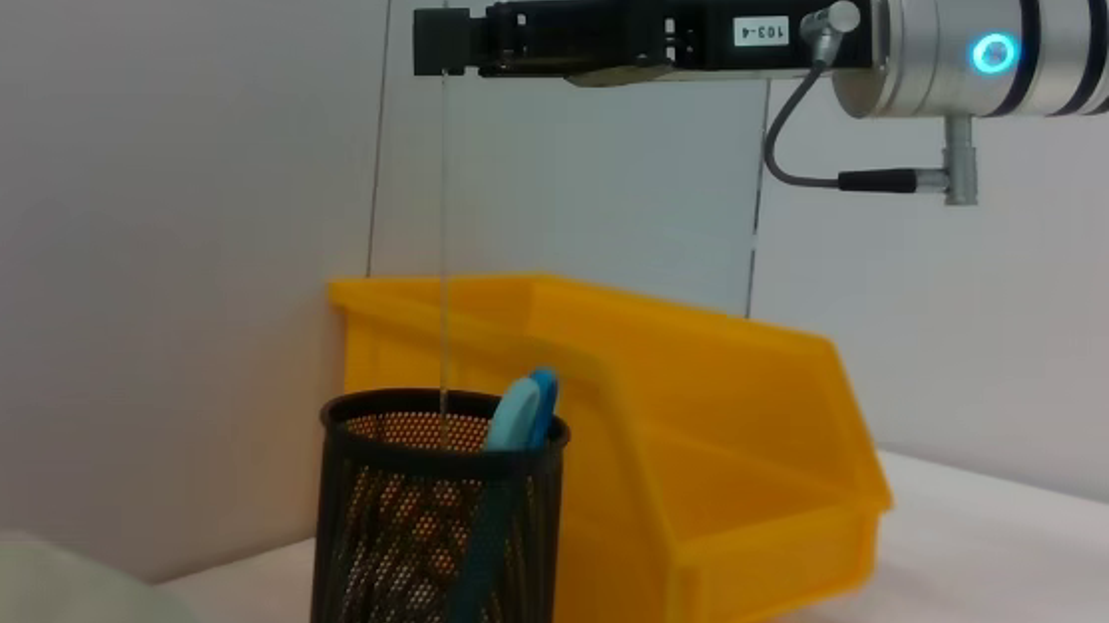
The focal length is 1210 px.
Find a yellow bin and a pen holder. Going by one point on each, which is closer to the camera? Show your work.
Yellow bin: pixel (725, 488), depth ~ 54.9 cm
Pen holder: pixel (439, 528), depth ~ 36.4 cm
Comparison: 36.4 < 54.9
Closer: pen holder
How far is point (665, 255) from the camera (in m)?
0.809
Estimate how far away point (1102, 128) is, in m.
0.763
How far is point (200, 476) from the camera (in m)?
0.525
